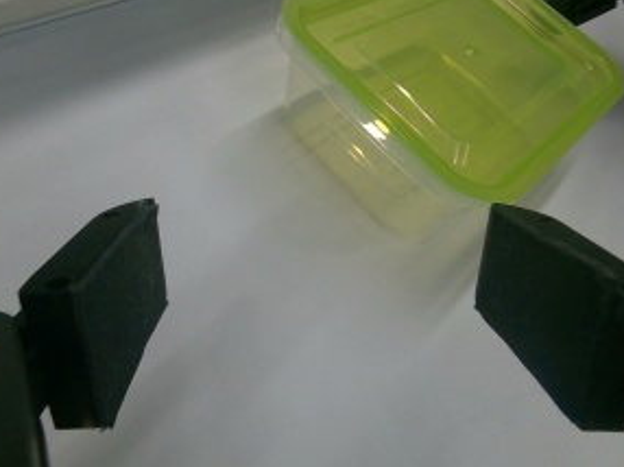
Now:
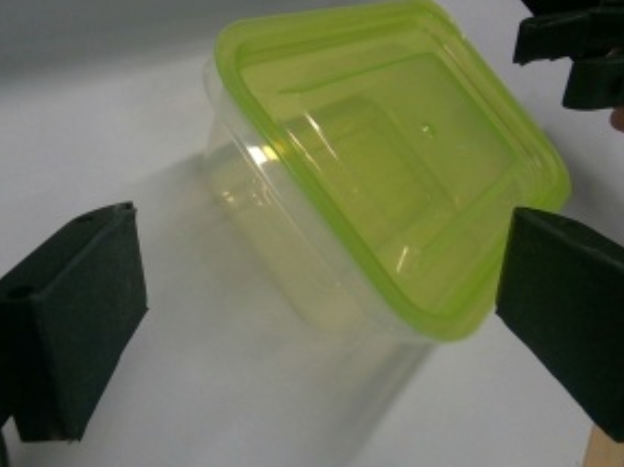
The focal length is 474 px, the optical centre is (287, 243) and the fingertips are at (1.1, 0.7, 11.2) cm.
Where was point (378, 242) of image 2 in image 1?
[442, 149]
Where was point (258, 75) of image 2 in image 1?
[323, 28]
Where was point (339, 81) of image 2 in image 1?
[390, 24]
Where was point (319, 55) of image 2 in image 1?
[370, 6]
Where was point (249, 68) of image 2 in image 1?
[314, 23]
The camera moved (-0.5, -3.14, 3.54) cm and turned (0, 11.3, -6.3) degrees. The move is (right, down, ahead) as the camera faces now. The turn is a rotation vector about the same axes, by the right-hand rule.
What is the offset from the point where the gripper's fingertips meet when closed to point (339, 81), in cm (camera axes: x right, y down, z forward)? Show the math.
In image 1: (390, 24)
Lens distortion: small
With the camera's turn undone = (390, 24) rotated by (0, -11.3, 6.3) degrees = (318, 37)
Shift in y = 37 − 81 = -44 px
Pixels from centre = 37 − 243 = -206 px
Depth = (focal length × move down − pixels from centre × move ahead) / shift = (474 × (-3.14) − (-206) × 3.54) / (-44) = (-1488.36 − (-729.24)) / (-44) = -759.12 / (-44) = 17.3 cm
Right of the camera = (x − centre x) × depth / focal length = (339 − 287) × 17.3 / 474 = 1.9 cm
Down from the camera = (y − centre y) × depth / focal length = (81 − 243) × 17.3 / 474 = -5.9 cm
From the fingertips = (right, down, depth) − fingertips = (1.9, -5.9, 17.3) − (1.1, 0.7, 11.2) = (0.8, -6.6, 6.1) cm
Between the fingers? no
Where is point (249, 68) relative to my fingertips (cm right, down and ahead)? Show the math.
In image 1: (314, 23)
Lens distortion: small
With the camera's turn undone = (314, 23) rotated by (0, -11.3, 6.3) degrees = (244, 21)
Shift in y = 21 − 68 = -47 px
Pixels from centre = 21 − 243 = -222 px
Depth = (focal length × move down − pixels from centre × move ahead) / shift = (474 × (-3.14) − (-222) × 3.54) / (-47) = (-1488.36 − (-785.88)) / (-47) = -702.48 / (-47) = 14.9 cm
Right of the camera = (x − centre x) × depth / focal length = (249 − 287) × 14.9 / 474 = -1.2 cm
Down from the camera = (y − centre y) × depth / focal length = (68 − 243) × 14.9 / 474 = -5.5 cm
From the fingertips = (right, down, depth) − fingertips = (-1.2, -5.5, 14.9) − (1.1, 0.7, 11.2) = (-2.3, -6.2, 3.7) cm
Between the fingers? no
